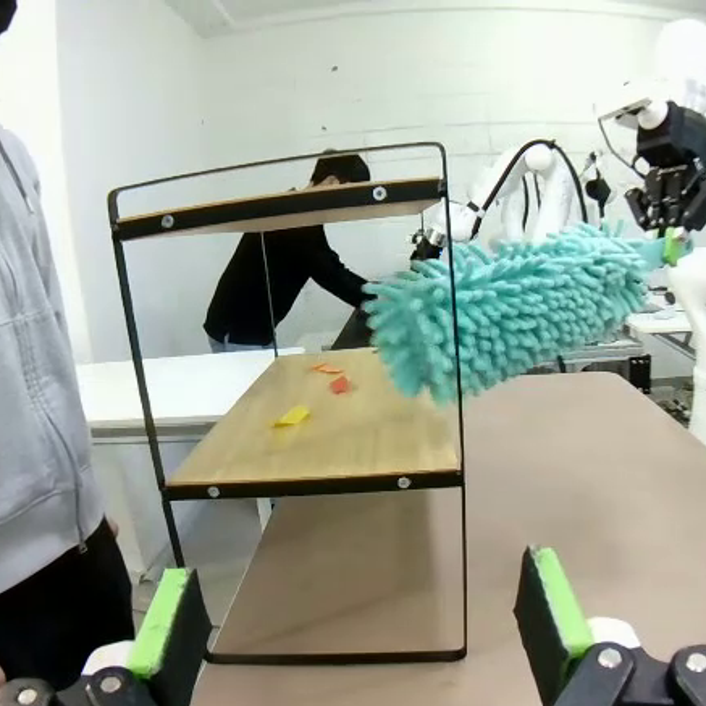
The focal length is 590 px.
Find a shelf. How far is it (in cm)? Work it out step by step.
Location: (330, 438)
Edge pixels: (213, 428), (458, 416)
Size in the image = √((458 - 213)² + (428 - 416)²) = 245 px
Actual size ≈ 20.1 cm
Depth = focal length · actual size / size in the image = 590 · 20.1 / 245 = 48.4 cm
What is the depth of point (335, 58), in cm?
330.8
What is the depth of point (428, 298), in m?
0.387
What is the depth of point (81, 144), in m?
1.904
